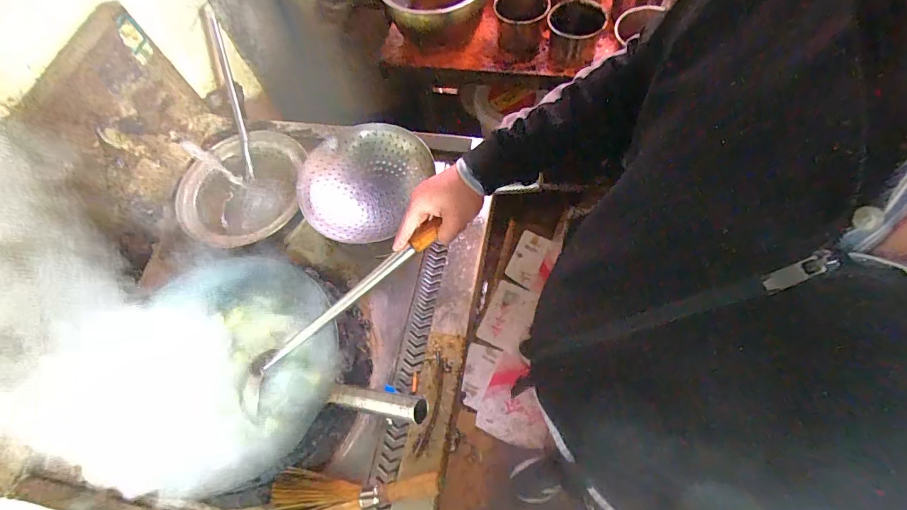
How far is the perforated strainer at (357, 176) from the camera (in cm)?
94.5
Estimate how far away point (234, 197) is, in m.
0.923
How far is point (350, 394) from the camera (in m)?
0.598
